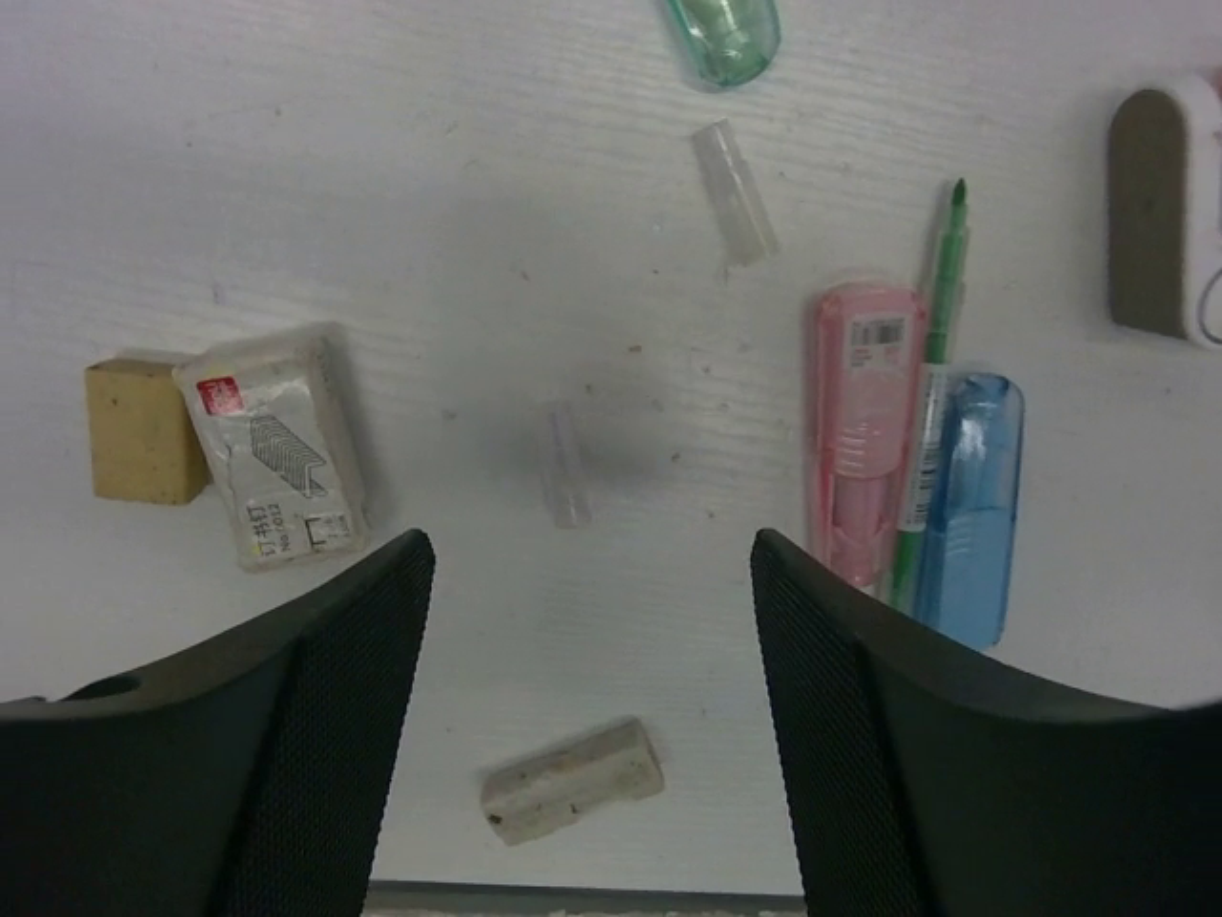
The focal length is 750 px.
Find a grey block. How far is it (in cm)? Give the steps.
Position in the image: (569, 780)
Edges: (483, 814), (653, 750)
Span in the image = √((653 − 483)² + (814 − 750)²) = 182 px
Real span ≈ 5.5 cm
Distance from the camera = focal length × real span ÷ span in the image = 750 × 5.5 ÷ 182 = 22.7 cm
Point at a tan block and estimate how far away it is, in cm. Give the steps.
Position in the image: (140, 430)
Edges: (139, 353), (152, 503)
Span in the image = √((152 − 139)² + (503 − 353)²) = 151 px
Real span ≈ 3.6 cm
Distance from the camera = focal length × real span ÷ span in the image = 750 × 3.6 ÷ 151 = 17.9 cm
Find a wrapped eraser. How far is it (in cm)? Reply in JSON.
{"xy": [277, 444], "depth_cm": 17.4}
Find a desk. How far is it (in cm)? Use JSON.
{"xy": [382, 172], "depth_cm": 17.0}
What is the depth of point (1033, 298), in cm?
19.7
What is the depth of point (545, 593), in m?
0.21
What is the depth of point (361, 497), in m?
0.19
